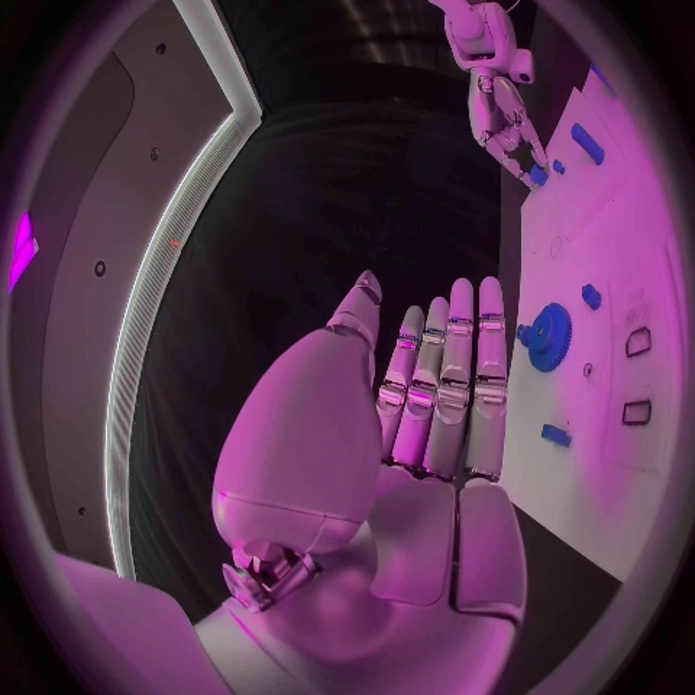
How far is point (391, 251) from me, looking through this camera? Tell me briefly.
The distance between the lens and point (391, 251) is 528 mm.
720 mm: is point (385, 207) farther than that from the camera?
nope
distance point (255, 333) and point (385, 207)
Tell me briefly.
The distance from point (255, 333) to point (385, 207) is 522 mm.
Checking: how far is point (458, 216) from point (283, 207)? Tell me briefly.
In the real scene, point (458, 216) and point (283, 207) are separated by 632 mm, point to point.
